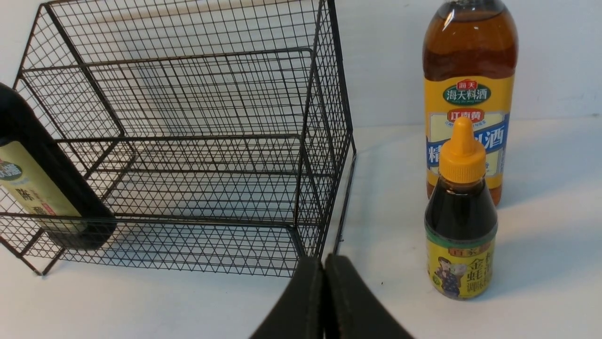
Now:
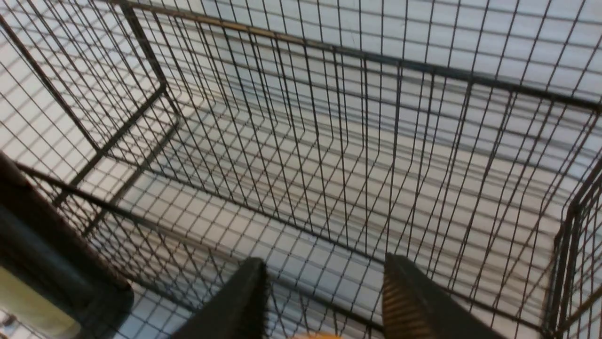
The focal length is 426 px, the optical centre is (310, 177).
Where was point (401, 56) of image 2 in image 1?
[251, 77]
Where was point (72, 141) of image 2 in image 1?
hidden
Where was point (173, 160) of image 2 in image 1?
[135, 174]
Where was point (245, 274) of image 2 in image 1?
on the gripper
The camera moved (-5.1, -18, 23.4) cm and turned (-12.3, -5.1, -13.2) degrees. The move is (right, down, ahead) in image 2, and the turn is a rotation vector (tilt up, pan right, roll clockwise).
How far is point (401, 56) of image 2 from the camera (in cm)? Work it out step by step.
In image 1: (251, 77)
Lens distortion: small
Without the rotation = (251, 77) rotated by (12.3, 5.1, 13.2) degrees = (323, -32)
Parallax in y = -32 - 56 = -88 px
Pixels from centre = -32 - 177 = -209 px
Depth = (focal length × move down - pixels from centre × move ahead) / parallax = (426 × (-18) - (-209) × 23.4) / (-88) = (-7668 - (-4890.6)) / (-88) = -2777.4 / (-88) = 31.6 cm
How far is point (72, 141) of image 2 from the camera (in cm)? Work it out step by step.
In image 1: hidden, so can't triangulate
Estimated depth ≈ 44.9 cm
